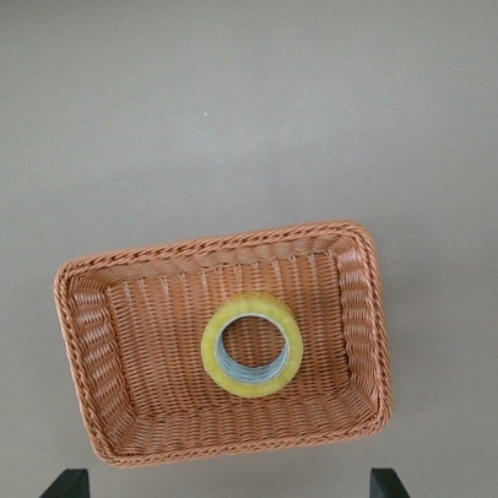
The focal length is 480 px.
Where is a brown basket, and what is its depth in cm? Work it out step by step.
Pixel: (136, 307)
Endpoints: (71, 367), (383, 323)
Size in the image = √((383 − 71)² + (367 − 323)²) = 315 px
True size ≈ 34.2 cm
Depth = focal length × true size ÷ size in the image = 480 × 34.2 ÷ 315 = 52.1 cm
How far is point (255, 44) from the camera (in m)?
0.511
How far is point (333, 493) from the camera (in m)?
0.603
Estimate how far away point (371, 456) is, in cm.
59.5
